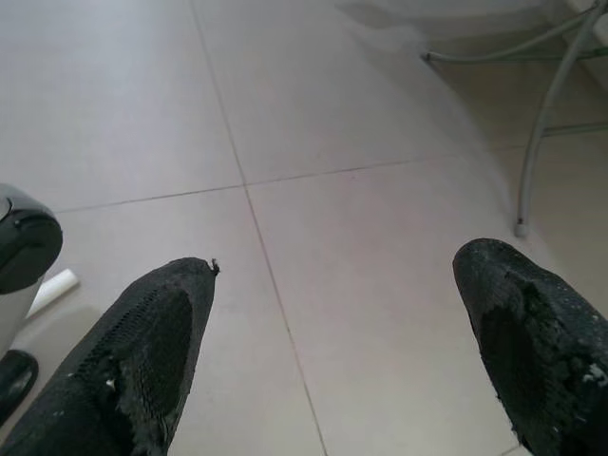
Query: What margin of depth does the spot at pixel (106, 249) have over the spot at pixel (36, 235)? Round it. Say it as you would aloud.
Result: Twenty-six centimetres
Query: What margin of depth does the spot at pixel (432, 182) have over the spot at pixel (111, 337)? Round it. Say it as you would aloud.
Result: Seventy-eight centimetres
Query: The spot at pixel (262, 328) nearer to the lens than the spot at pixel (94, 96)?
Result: Yes
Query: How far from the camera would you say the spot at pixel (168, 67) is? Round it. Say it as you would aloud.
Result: Eighty-three centimetres
